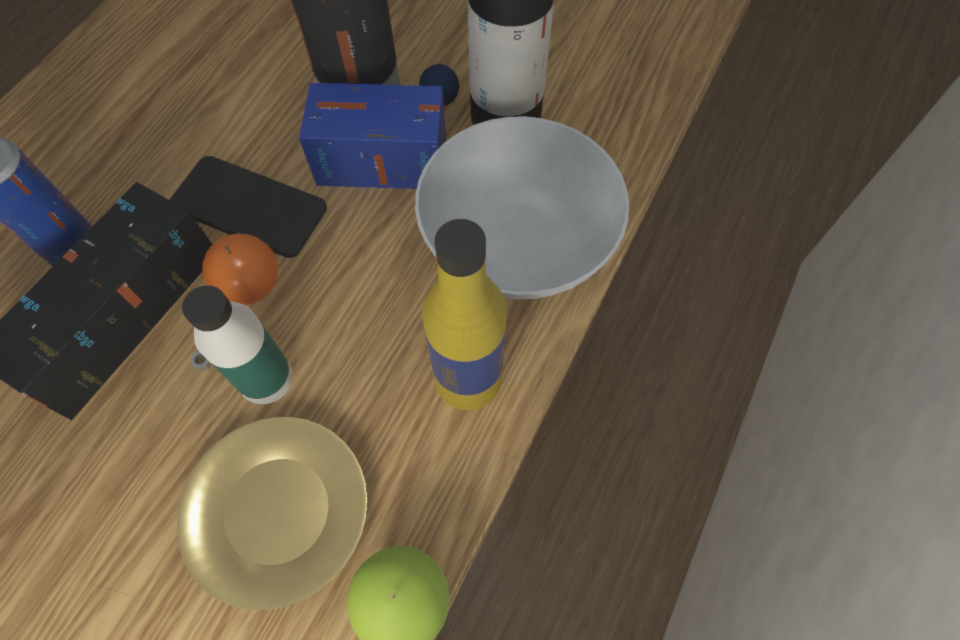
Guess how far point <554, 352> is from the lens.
61.7 cm
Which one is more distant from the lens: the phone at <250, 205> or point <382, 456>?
The phone at <250, 205>
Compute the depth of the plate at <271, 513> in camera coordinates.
55.4 cm
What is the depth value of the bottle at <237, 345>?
50.0 cm
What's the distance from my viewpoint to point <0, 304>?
64.1 cm
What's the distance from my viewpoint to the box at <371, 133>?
63.0 cm
